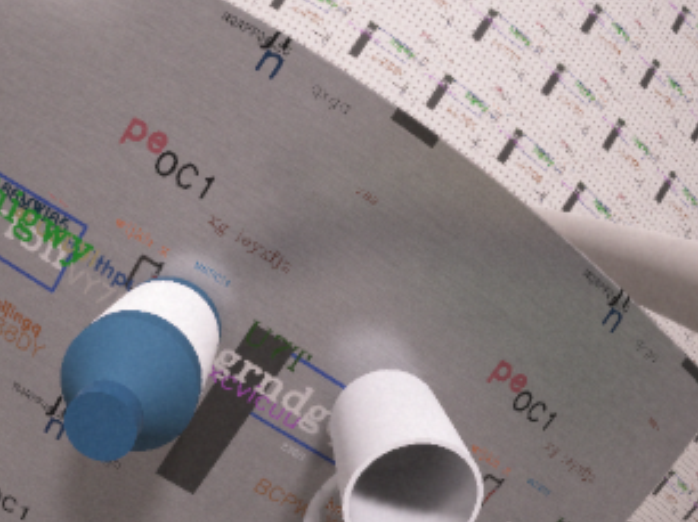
### What distance separates the mug at column 404, row 482 from the bottle at column 140, row 370? Tell me briefly.
roughly 7.8 inches

### Pixel column 331, row 87 closer than the bottle at column 140, row 370?
No.

### How far away does pixel column 664, row 210 sit from the point where this was shot? Tell me briefly.
I'd say 43.8 inches.

### Tell me the distance from the viewpoint to the mug at column 404, row 482. Tell me briefly.
Close to 13.9 inches.

### how far away is pixel column 272, row 53 from the camera in this shot
Tell me briefly.
It's about 12.9 inches away.

